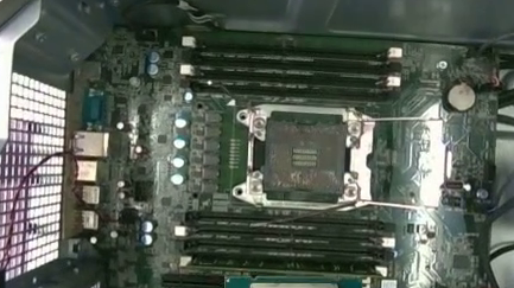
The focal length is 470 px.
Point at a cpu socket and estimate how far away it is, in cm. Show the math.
Pixel: (308, 151)
Opposite edges: (248, 154), (365, 161)
Apparent size = sqrt((365 - 248)^2 + (161 - 154)^2) = 117 px
Actual size: about 8.6 cm
Distance from the camera = focal length * actual size / apparent size = 470 * 8.6 / 117 = 34.5 cm
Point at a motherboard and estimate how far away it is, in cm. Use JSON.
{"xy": [239, 153], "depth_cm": 35.1}
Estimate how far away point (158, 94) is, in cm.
35.1
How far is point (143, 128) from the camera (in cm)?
35.1
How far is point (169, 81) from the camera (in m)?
0.351
